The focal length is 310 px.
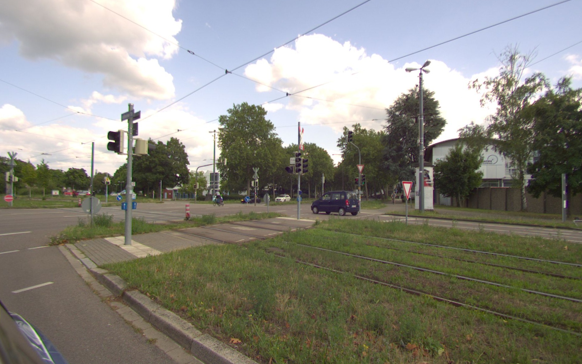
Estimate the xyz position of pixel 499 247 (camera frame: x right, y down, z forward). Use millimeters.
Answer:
(5648, 1722, 8581)

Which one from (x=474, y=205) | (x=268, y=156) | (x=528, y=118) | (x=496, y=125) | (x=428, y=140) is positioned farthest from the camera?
(x=268, y=156)

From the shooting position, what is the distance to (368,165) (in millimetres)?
50568

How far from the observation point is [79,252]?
23.8 feet

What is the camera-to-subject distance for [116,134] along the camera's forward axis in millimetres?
8017

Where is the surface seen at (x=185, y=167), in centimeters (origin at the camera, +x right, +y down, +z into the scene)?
(-2267, -299, 6712)

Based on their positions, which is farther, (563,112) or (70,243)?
(563,112)

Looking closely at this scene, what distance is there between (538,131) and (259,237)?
25.8 meters

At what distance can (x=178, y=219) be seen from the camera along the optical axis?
697 inches

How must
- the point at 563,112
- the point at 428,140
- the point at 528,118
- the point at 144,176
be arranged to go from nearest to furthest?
the point at 563,112, the point at 528,118, the point at 428,140, the point at 144,176

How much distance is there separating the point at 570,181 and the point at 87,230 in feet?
87.1

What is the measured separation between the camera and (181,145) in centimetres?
6876

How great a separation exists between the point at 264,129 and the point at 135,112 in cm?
4951

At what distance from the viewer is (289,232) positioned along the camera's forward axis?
34.4 feet

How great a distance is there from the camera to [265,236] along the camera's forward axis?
34.4ft

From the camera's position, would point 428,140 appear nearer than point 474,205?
No

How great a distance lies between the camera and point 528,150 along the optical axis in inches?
976

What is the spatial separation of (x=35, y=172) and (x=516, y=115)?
68.4 meters

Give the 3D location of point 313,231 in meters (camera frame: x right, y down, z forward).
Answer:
(0.84, 1.79, 11.60)

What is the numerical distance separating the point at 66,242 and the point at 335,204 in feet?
51.9

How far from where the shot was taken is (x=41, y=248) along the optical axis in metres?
7.73

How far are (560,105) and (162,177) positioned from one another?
2340 inches

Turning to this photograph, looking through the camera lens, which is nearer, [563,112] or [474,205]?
[563,112]
